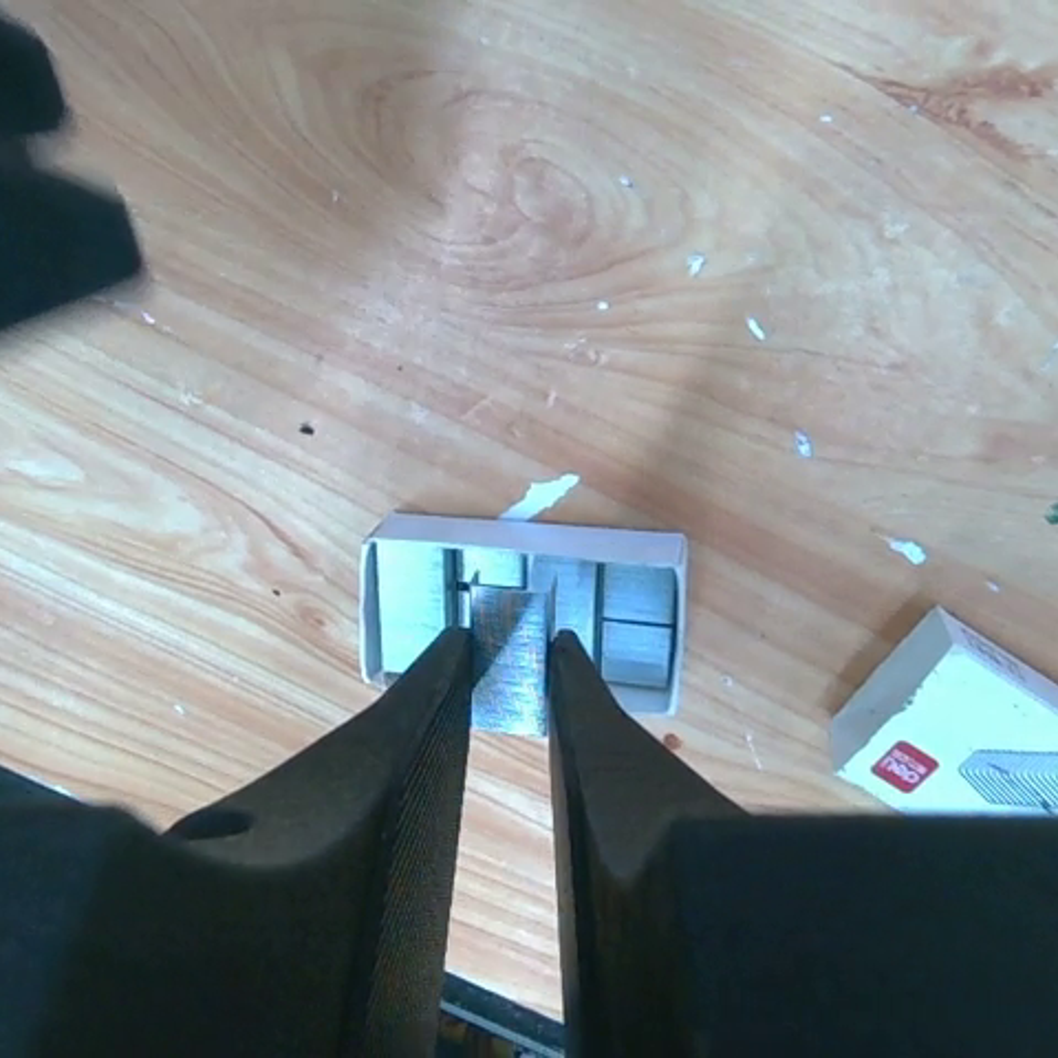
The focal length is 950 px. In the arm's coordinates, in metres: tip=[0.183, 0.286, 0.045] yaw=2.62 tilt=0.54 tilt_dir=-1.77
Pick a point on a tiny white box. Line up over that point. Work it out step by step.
Tiny white box: at (962, 737)
Going straight down, the gripper lands at: (508, 648)
Gap right in the picture ≈ 0.073 m
Gap up in the picture ≈ -0.016 m
Picture right, in the arm's axes = (cos(yaw), sin(yaw)) = (cos(2.62), sin(2.62)) = (-0.867, 0.498)
Picture up, in the arm's axes = (-sin(yaw), cos(yaw)) = (-0.498, -0.867)
Move = gap right * picture right + gap up * picture up = 0.073 * (-0.867, 0.498) + (-0.016) * (-0.498, -0.867) = (-0.055, 0.050) m
Target = tip + move = (0.183, 0.286) + (-0.055, 0.050) = (0.128, 0.336) m
Distance to move = sqrt((-0.055)^2 + 0.050^2) = 0.074 m
Lined up before moving (within 0.02 m)? 0.074 >= 0.02, so no
